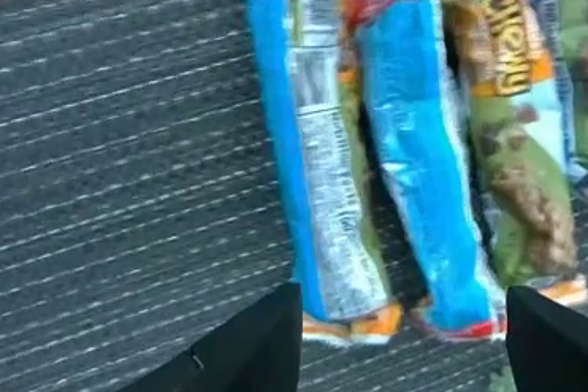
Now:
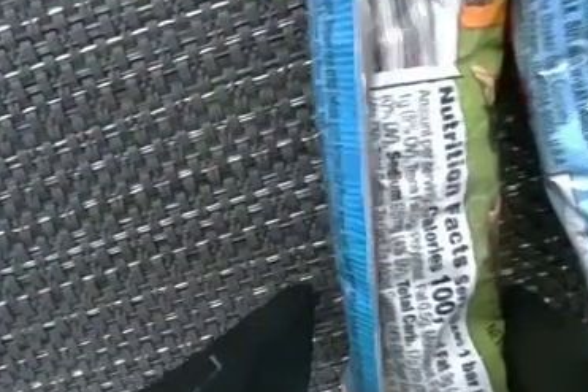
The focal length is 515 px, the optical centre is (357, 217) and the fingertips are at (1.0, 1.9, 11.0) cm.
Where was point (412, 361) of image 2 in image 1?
[333, 258]
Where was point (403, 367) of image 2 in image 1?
[328, 264]
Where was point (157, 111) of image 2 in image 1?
[162, 129]
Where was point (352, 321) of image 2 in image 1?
[299, 242]
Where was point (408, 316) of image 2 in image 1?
[329, 233]
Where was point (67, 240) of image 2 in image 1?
[129, 200]
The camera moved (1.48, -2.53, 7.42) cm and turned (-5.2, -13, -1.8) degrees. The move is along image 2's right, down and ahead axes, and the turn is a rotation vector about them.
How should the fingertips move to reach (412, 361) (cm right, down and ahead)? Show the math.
In image 1: (333, 258)
Lens distortion: small
Without the rotation = (333, 258) rotated by (5.2, 13, 1.8) degrees = (450, 212)
Shift in y = 212 − 361 = -149 px
Pixels from centre = 212 − 217 = -5 px
Depth = (focal length × move down − pixels from centre × move ahead) ÷ shift = (515 × (-2.53) − (-5) × 7.42) ÷ (-149) = (-1302.95 − (-37.1)) ÷ (-149) = -1265.85 ÷ (-149) = 8.5 cm
Right of the camera = (x − centre x) × depth ÷ focal length = (412 − 357) × 8.5 ÷ 515 = 0.9 cm
Down from the camera = (y − centre y) × depth ÷ focal length = (361 − 217) × 8.5 ÷ 515 = 2.4 cm
Offset = (right, down, depth) − fingertips = (0.9, 2.4, 8.5) − (1.0, 1.9, 11.0) = (-0.1, 0.5, -2.5) cm
Between the fingers? maybe
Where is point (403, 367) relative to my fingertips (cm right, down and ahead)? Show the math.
In image 1: (328, 264)
Lens distortion: small
Without the rotation = (328, 264) rotated by (5.2, 13, 1.8) degrees = (445, 218)
Shift in y = 218 − 367 = -149 px
Pixels from centre = 218 − 217 = 1 px
Depth = (focal length × move down − pixels from centre × move ahead) ÷ shift = (515 × (-2.53) − 1 × 7.42) ÷ (-149) = (-1302.95 − 7.42) ÷ (-149) = -1310.37 ÷ (-149) = 8.8 cm
Right of the camera = (x − centre x) × depth ÷ focal length = (403 − 357) × 8.8 ÷ 515 = 0.8 cm
Down from the camera = (y − centre y) × depth ÷ focal length = (367 − 217) × 8.8 ÷ 515 = 2.6 cm
Offset = (right, down, depth) − fingertips = (0.8, 2.6, 8.8) − (1.0, 1.9, 11.0) = (-0.2, 0.7, -2.2) cm
Between the fingers? yes
